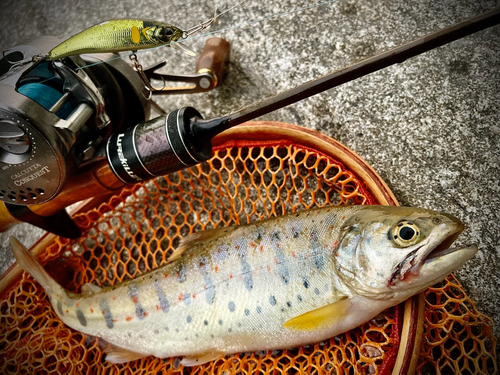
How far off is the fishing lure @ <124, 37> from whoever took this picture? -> About 19.2 centimeters.
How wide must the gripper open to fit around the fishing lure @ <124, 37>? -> About 1.1 centimeters.
